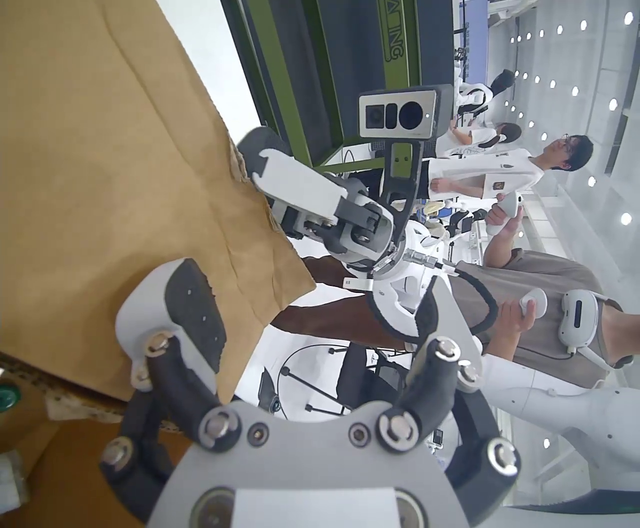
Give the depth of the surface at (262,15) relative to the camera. 573 mm.
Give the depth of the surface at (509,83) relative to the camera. 2260 mm.
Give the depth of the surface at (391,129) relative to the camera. 182 mm.
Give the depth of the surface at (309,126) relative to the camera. 846 mm.
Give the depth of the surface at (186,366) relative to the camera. 73 mm.
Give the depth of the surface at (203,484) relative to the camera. 52 mm.
